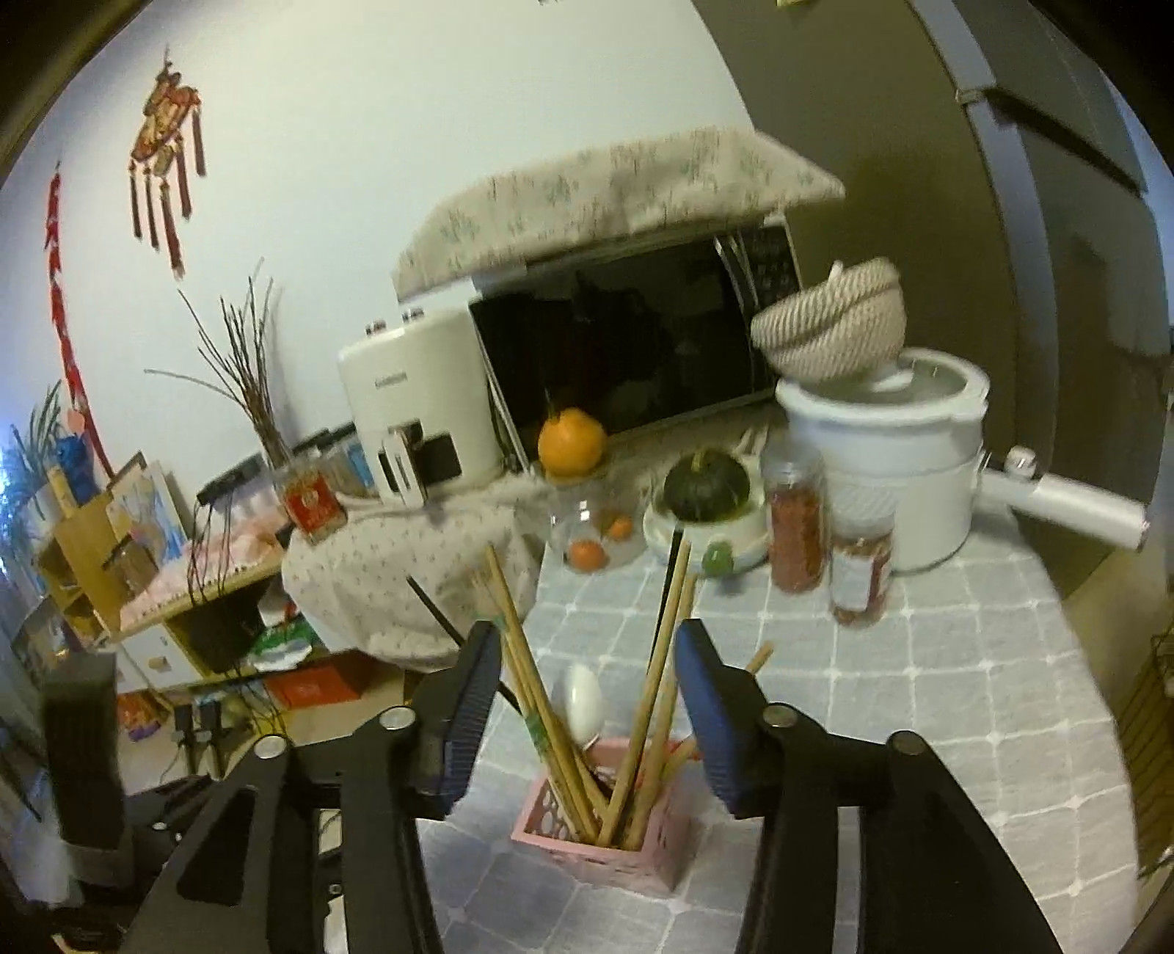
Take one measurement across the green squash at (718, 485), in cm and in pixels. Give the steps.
Physical span: about 9.6 cm
Edge pixels: (664, 485), (749, 485)
Span in the image = 749 - 664 = 85 px
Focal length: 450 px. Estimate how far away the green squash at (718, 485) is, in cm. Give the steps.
Distance = focal length * physical span / span in the image = 450 * 9.6 / 85 = 50.8 cm
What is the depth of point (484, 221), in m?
0.45
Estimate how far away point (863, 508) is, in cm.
31.8
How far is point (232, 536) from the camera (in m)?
0.78
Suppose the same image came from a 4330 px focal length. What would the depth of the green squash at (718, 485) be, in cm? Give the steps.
Distance = focal length * physical span / span in the image = 4330 * 9.6 / 85 = 489.0 cm
